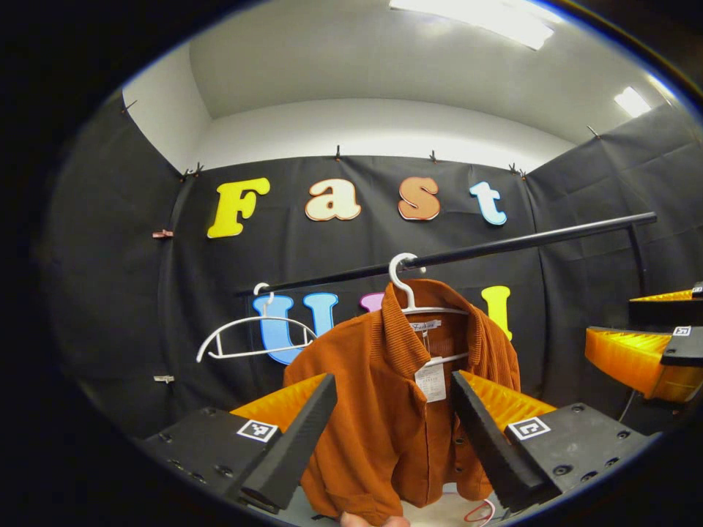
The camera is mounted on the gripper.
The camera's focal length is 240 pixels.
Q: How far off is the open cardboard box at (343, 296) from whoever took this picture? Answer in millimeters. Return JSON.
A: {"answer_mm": null}
Q: Tell me how far it is between point (451, 101) and point (380, 394). Answer in millimeters. Return JSON.
A: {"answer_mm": 2890}
Q: Which one is more in the foreground, the orange jacket at (392, 410) or point (534, 295)? Return JSON.
A: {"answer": "orange jacket at (392, 410)"}
Q: What's the camera depth reading for point (501, 165)? Answer in millimeters. Return JSON.
A: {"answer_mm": 1157}
Q: is there a black rail here
Return JSON.
A: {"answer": true}
